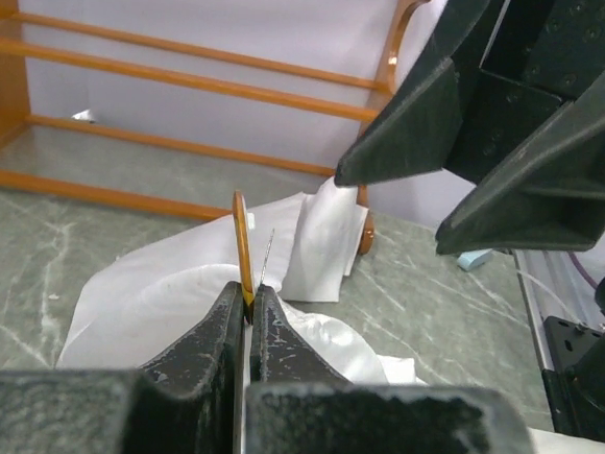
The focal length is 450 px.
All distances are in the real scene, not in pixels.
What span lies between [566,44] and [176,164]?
1.729ft

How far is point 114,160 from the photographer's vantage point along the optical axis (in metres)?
0.60

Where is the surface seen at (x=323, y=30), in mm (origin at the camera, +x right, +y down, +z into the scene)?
(27, -253, 589)

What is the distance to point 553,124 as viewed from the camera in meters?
0.16

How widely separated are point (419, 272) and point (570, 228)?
0.37 metres

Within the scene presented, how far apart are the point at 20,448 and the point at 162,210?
50.1cm

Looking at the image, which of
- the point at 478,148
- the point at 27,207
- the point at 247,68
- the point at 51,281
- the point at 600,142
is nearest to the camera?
the point at 600,142

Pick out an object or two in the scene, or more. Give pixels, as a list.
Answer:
- brooch (243, 247)

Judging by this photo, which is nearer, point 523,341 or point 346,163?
point 346,163

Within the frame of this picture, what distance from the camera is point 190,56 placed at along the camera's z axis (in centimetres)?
57.8

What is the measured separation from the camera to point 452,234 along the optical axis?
152mm

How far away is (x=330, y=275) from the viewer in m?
0.47

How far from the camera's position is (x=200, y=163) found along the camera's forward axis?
64.8cm

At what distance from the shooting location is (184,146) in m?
0.66

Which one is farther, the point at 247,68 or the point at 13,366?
the point at 247,68

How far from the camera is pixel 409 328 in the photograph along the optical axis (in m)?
0.46

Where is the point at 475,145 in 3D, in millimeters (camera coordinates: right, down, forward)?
(82, -39, 221)

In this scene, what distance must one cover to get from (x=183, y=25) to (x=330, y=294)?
42.1 cm
